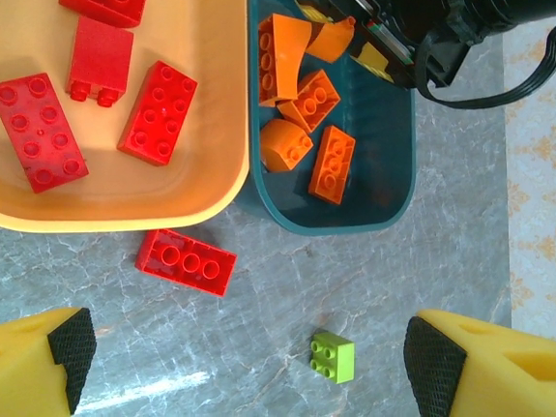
Is the gap between the gripper fingertips and the small green brick at (332, 361) at most 5 inches, measured in a straight line?

no

Which direction in the image, down or up, should the orange sloped lego at (317, 100) be moved toward the small green brick at (332, 361)?

down

If we want the gripper farther from the orange sloped lego at (317, 100), do we nudge it right or left?

left

